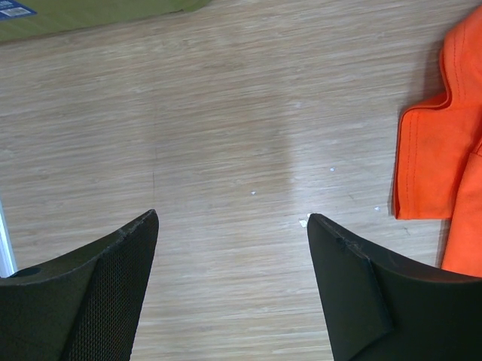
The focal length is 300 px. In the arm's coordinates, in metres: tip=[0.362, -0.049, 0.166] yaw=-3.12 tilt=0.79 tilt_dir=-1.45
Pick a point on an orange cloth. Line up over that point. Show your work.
Orange cloth: pixel (439, 162)
Spot straight below the gripper: (251, 186)
Error right in the image: about 0.181 m
Error up in the image: about 0.026 m
Image right, in the arm's axes = (cos(yaw), sin(yaw)) = (cos(-3.12), sin(-3.12)) = (-1.000, -0.022)
Image up, in the arm's axes = (-sin(yaw), cos(yaw)) = (0.022, -1.000)
Move = error right * image right + error up * image up = 0.181 * (-1.000, -0.022) + 0.026 * (0.022, -1.000) = (-0.180, -0.030) m
Target = tip + move = (0.362, -0.049) + (-0.180, -0.030) = (0.182, -0.079) m
Distance to move = sqrt((-0.180)^2 + (-0.030)^2) = 0.182 m
Lined up before moving (within 0.02 m)? 0.182 >= 0.02, so no
